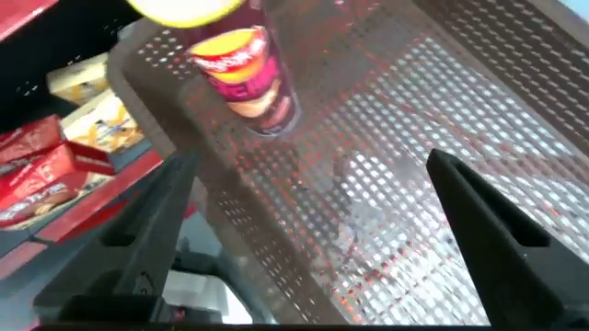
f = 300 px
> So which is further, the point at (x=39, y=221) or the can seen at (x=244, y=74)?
The point at (x=39, y=221).
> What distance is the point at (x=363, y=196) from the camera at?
37.4 centimetres.
